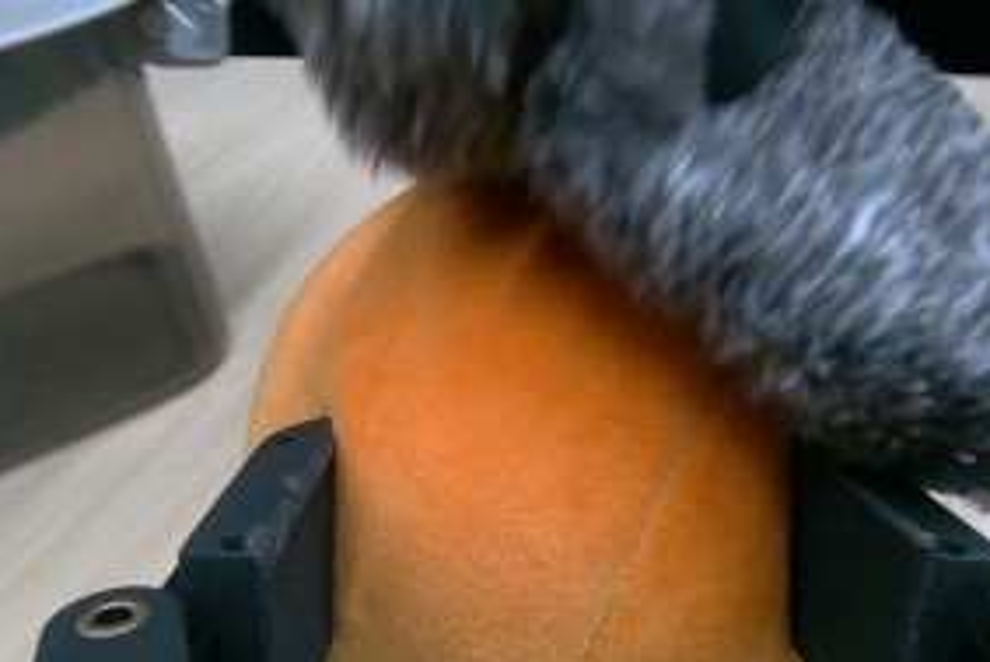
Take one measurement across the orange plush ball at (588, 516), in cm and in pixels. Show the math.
True size ≈ 5.2 cm
Edge pixels: (336, 565), (786, 478)
Apparent size = √((786 - 336)² + (565 - 478)²) = 458 px
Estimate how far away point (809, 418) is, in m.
0.080
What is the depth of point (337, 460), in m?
0.089
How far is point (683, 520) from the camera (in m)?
0.080
